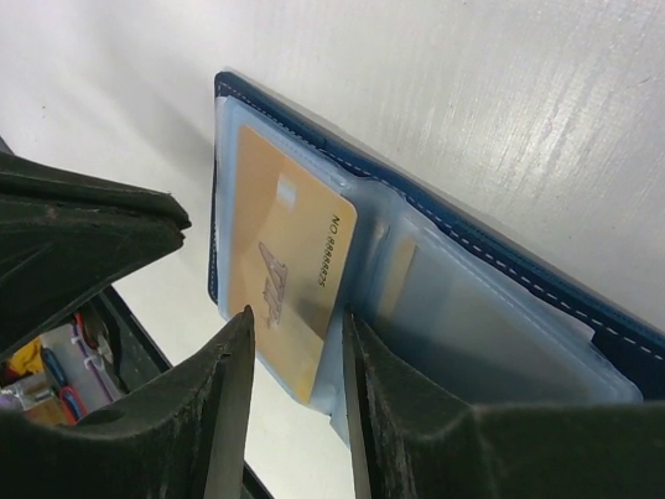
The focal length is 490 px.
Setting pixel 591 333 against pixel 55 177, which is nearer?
pixel 591 333

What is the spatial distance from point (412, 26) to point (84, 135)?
0.840 ft

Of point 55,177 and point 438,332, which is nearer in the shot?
point 438,332

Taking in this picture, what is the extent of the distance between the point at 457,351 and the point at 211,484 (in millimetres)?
62

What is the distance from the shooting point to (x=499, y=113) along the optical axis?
0.099 metres

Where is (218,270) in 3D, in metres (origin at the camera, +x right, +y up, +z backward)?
(-0.045, -0.008, -0.190)

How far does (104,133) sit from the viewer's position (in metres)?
0.269

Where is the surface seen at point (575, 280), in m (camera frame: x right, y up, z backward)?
(0.049, -0.006, -0.098)

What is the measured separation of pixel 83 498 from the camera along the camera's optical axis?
0.154 ft

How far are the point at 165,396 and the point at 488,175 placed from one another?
78mm

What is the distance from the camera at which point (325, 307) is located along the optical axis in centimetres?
14.5

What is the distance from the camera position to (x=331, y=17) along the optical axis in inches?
4.83

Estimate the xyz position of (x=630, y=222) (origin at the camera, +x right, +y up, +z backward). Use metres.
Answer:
(0.053, 0.005, -0.087)

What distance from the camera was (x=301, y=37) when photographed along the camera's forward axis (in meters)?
0.133

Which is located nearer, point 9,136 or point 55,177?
point 55,177

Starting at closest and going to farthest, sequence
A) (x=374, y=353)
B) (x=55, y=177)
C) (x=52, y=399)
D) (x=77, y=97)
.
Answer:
1. (x=374, y=353)
2. (x=55, y=177)
3. (x=77, y=97)
4. (x=52, y=399)

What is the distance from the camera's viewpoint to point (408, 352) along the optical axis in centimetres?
12.9

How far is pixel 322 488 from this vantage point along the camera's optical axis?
0.213m

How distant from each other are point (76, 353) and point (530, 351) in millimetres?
617

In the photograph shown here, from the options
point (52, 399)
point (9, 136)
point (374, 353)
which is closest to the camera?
point (374, 353)

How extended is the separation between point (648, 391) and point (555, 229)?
3.4cm

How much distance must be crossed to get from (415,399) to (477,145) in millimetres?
55

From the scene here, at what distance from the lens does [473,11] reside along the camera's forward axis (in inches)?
3.79
